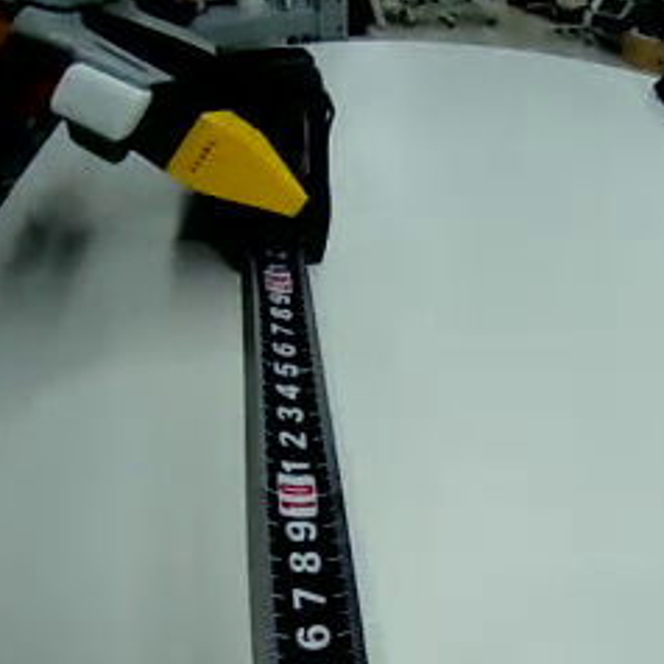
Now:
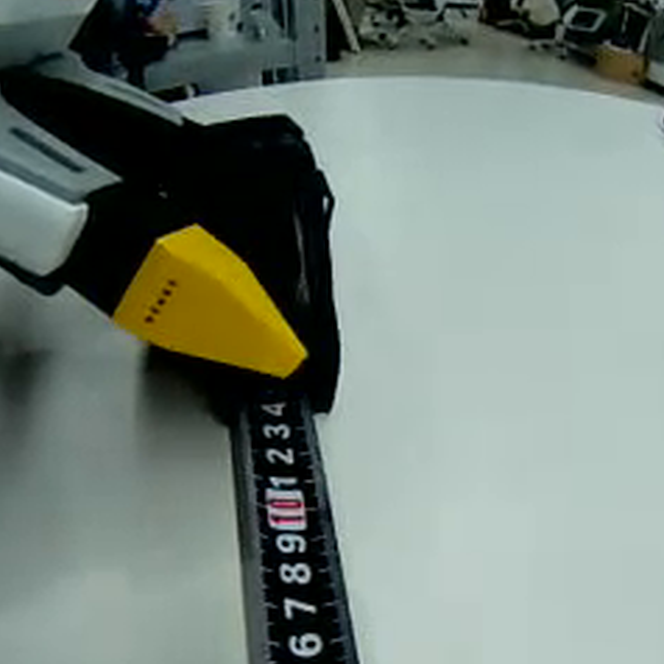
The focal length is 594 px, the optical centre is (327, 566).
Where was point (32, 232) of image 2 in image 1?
[110, 109]
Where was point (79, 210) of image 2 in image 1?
[145, 95]
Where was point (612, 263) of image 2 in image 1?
[578, 187]
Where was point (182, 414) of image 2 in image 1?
[203, 268]
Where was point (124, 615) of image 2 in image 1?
[146, 396]
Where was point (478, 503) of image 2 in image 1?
[438, 330]
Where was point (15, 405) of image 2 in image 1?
[61, 275]
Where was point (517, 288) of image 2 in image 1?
[489, 198]
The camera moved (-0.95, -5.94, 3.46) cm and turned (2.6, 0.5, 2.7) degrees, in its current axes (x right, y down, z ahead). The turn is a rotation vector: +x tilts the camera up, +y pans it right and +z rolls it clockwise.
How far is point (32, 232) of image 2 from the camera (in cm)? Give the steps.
In image 1: (110, 109)
Lens distortion: too large to triangulate
Depth by eye ≈ 11.2 cm
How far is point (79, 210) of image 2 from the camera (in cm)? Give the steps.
In image 1: (145, 95)
Lens distortion: too large to triangulate
Depth by eye ≈ 11.1 cm
